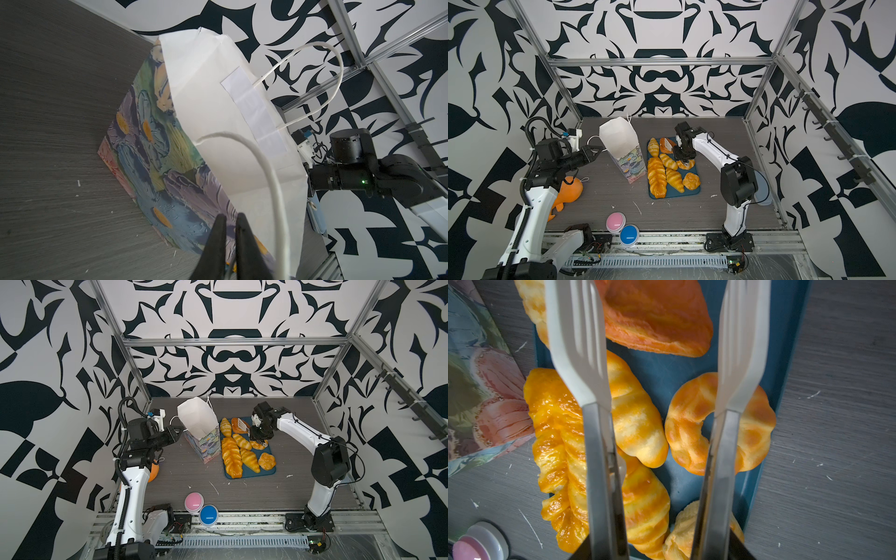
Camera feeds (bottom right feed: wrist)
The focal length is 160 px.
What is the Euclidean distance between the croissant seen at (x=632, y=416) and the flat darker pastry seen at (x=656, y=316)? Answer: The direct distance between the croissant seen at (x=632, y=416) and the flat darker pastry seen at (x=656, y=316) works out to 8.2 centimetres.
Distance from the spot at pixel (x=832, y=468) to the spot at pixel (x=830, y=537)? Answer: The spot at pixel (x=830, y=537) and the spot at pixel (x=832, y=468) are 8.4 centimetres apart.
what depth is the spot at pixel (x=769, y=519) at Answer: The spot at pixel (x=769, y=519) appears at a camera distance of 19.2 centimetres.
Compare the spot at pixel (x=531, y=388) with the spot at pixel (x=735, y=495): which one is closer to the camera? Answer: Comparing the spot at pixel (x=531, y=388) with the spot at pixel (x=735, y=495), the nearer to the camera is the spot at pixel (x=531, y=388).
depth from camera for the flat darker pastry seen at (x=656, y=316) Answer: The distance from the camera to the flat darker pastry seen at (x=656, y=316) is 12.7 centimetres.
